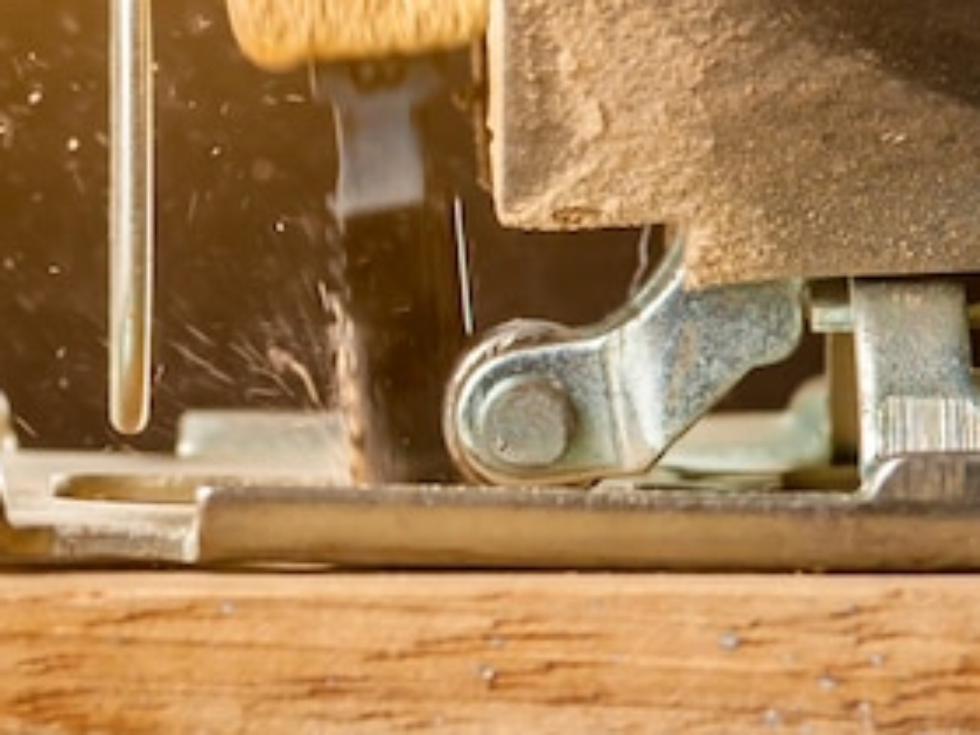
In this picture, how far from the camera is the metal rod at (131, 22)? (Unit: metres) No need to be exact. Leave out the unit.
0.23
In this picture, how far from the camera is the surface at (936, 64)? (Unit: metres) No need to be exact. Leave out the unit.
0.21
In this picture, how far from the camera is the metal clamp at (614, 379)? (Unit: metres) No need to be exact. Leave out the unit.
0.22
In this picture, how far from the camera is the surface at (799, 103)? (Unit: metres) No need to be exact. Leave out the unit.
0.21
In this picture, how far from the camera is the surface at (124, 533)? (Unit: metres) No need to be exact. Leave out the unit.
0.21
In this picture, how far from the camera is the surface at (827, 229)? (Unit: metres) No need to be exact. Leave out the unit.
0.21
